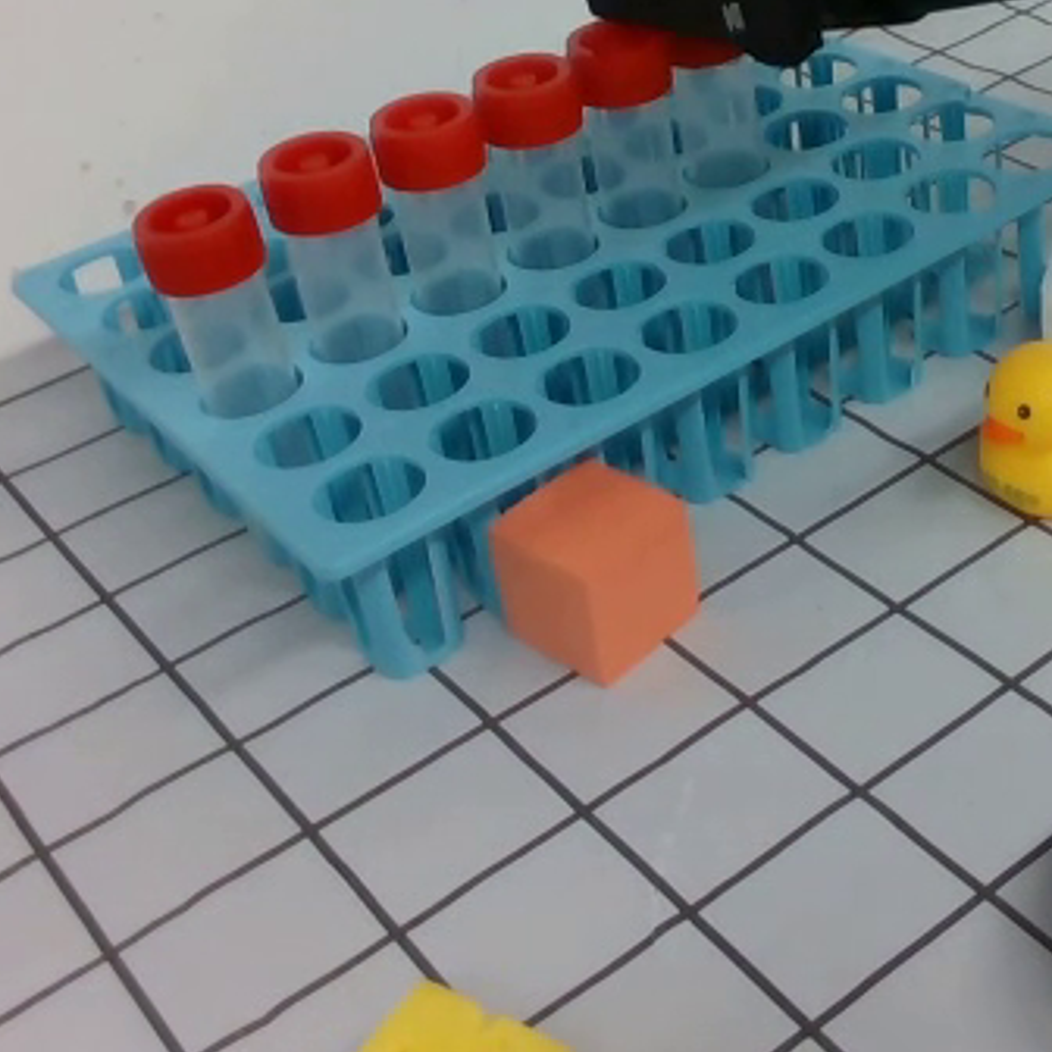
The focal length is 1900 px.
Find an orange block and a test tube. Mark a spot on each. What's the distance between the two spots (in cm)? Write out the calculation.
Orange block: at (599, 580), depth ≈ 43.7 cm
Test tube: at (201, 252), depth ≈ 44.9 cm
Offset across the image ≈ 12.1 cm
Depth offset = 44.9 − 43.7 = 1.2 cm
Straight-line distance = √(offset across the image² + depth offset²) = √(12.1² + 1.2²) = 12.2 cm
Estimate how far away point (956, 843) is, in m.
0.40
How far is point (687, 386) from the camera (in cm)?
47.1
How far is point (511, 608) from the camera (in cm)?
46.3
